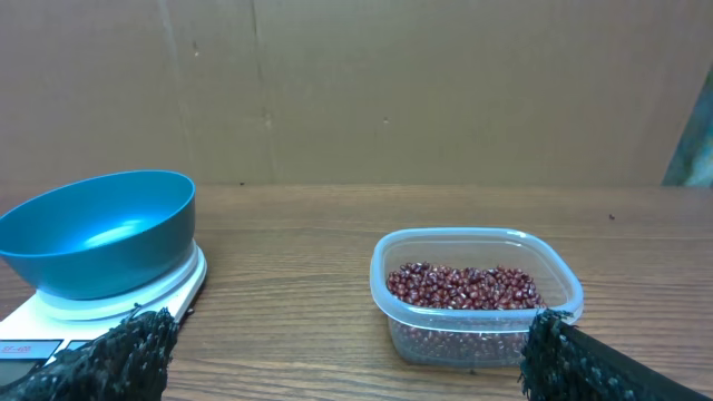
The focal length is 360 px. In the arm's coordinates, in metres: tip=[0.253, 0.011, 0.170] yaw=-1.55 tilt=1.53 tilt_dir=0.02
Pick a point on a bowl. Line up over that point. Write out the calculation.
Bowl: at (80, 235)
Spot straight below the gripper: below the image
Offset right in the image: about -0.302 m
Offset up in the image: about 0.260 m
Image right, in the arm's axes = (cos(yaw), sin(yaw)) = (cos(-1.55), sin(-1.55)) = (0.021, -1.000)
Image up, in the arm's axes = (-sin(yaw), cos(yaw)) = (1.000, 0.021)
Move = offset right * image right + offset up * image up = -0.302 * (0.021, -1.000) + 0.260 * (1.000, 0.021) = (0.254, 0.307) m
New position = tip + move = (0.253, 0.011) + (0.254, 0.307) = (0.507, 0.318) m
Distance to move = sqrt(0.254^2 + 0.307^2) = 0.398 m
Lined up before moving (within 0.02 m)? 0.398 >= 0.02, so no
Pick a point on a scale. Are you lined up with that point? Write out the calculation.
Scale: at (56, 323)
Spot straight below the gripper: below the image
Offset right in the image: about -0.267 m
Offset up in the image: about 0.162 m
Image right, in the arm's axes = (cos(yaw), sin(yaw)) = (cos(-1.55), sin(-1.55)) = (0.021, -1.000)
Image up, in the arm's axes = (-sin(yaw), cos(yaw)) = (1.000, 0.021)
Move = offset right * image right + offset up * image up = -0.267 * (0.021, -1.000) + 0.162 * (1.000, 0.021) = (0.156, 0.270) m
New position = tip + move = (0.253, 0.011) + (0.156, 0.270) = (0.409, 0.281) m
Distance to move = sqrt(0.156^2 + 0.270^2) = 0.312 m
Lined up (within 0.02 m)? 0.312 >= 0.02, so no
